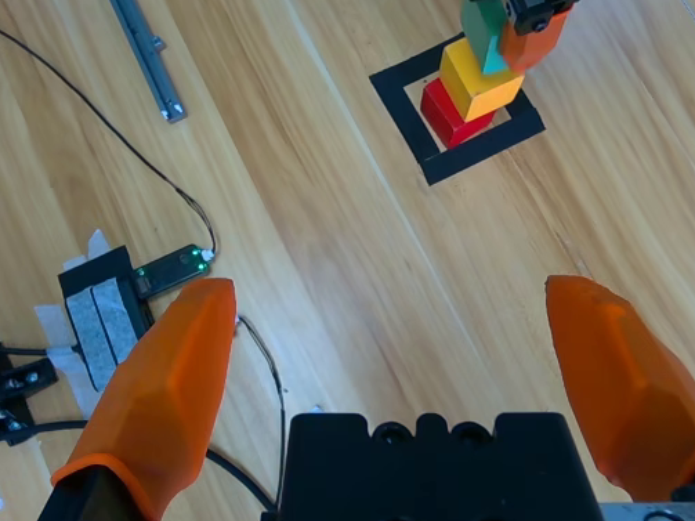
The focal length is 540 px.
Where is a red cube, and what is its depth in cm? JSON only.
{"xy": [440, 109], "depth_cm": 38.5}
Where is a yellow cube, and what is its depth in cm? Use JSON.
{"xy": [478, 94], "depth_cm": 34.2}
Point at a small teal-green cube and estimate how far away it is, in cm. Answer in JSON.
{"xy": [485, 18], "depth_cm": 27.8}
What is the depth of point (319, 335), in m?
0.401
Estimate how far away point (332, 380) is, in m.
0.396
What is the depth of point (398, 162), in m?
0.420
